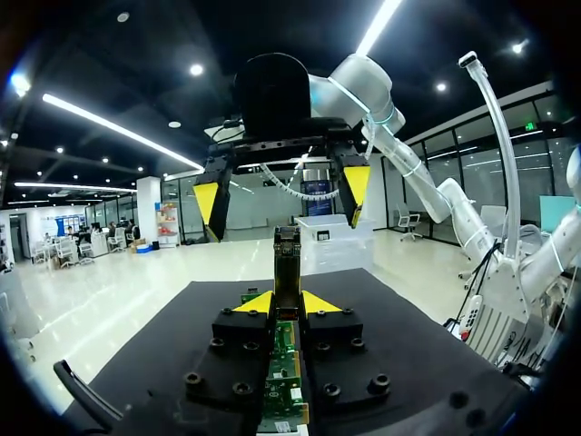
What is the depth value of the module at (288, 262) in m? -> 0.11 m or so.
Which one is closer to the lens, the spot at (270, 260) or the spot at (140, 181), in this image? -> The spot at (270, 260).
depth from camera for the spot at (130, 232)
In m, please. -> Approximately 4.62 m.
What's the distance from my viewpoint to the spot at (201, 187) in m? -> Estimated at 0.14 m.
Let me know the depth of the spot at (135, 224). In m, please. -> I'd estimate 4.79 m.
